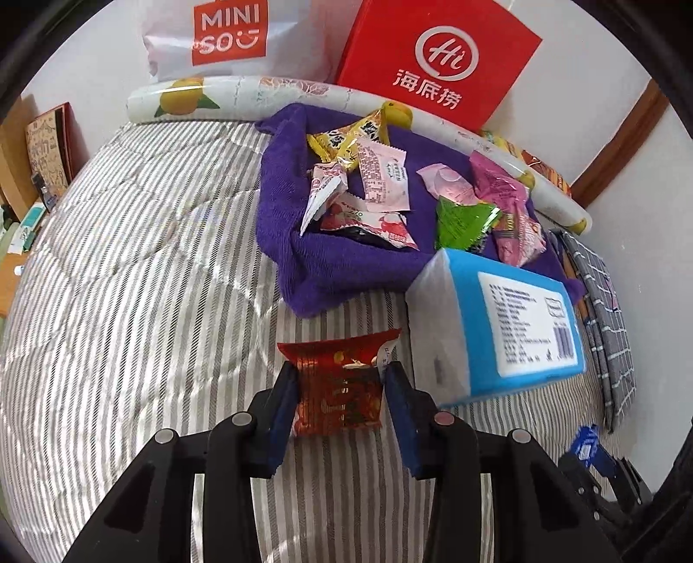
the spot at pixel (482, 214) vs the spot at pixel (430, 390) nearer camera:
the spot at pixel (430, 390)
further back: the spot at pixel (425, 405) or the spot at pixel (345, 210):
the spot at pixel (345, 210)
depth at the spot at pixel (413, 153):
0.281 meters
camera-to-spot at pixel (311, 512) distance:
0.111 meters
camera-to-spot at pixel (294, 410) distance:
0.093 meters
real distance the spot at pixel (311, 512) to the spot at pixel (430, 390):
0.100 meters
